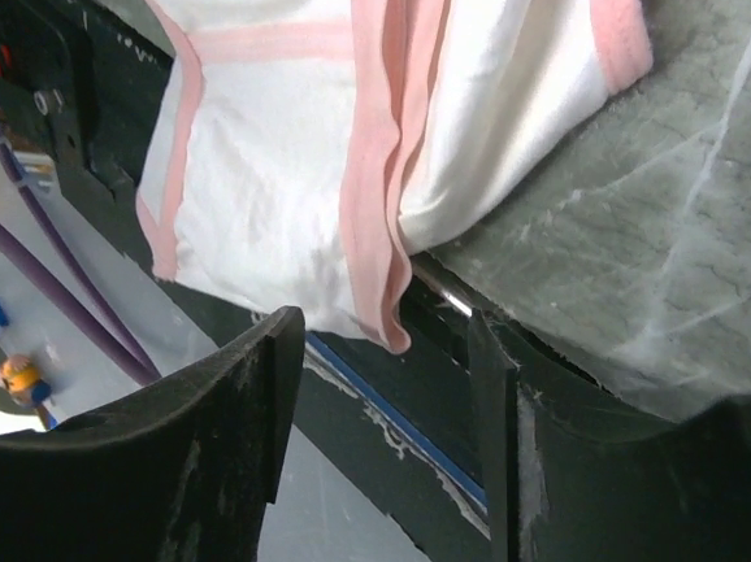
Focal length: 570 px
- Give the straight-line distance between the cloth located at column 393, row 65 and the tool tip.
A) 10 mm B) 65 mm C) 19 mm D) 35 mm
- B
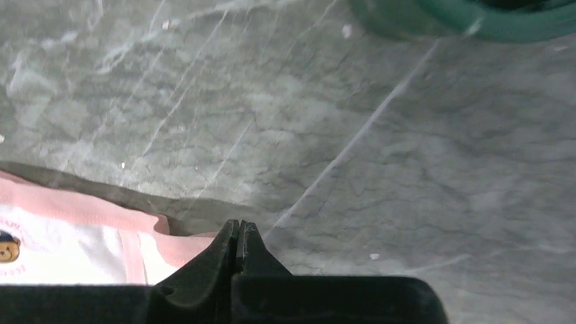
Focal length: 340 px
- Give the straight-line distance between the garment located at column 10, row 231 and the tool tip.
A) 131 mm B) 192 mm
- A
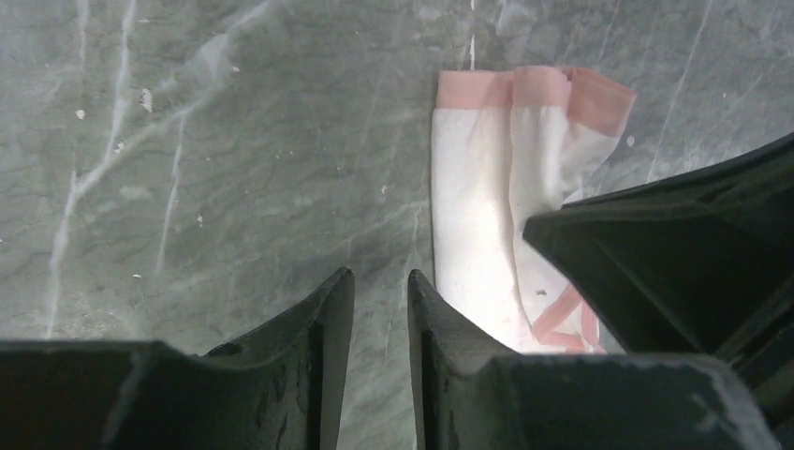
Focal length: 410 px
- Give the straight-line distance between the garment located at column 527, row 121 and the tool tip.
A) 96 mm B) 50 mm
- A
